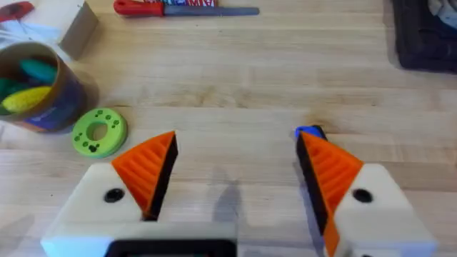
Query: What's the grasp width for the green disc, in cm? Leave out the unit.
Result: 9.3
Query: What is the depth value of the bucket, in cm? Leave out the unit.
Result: 42.0
